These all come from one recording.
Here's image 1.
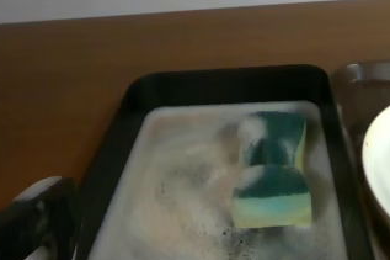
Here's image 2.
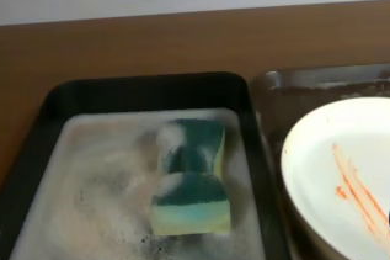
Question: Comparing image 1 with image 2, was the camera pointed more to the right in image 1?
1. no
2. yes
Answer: 1

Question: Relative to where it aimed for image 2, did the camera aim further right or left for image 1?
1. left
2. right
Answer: 1

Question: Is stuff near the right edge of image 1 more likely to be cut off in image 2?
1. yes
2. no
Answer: 2

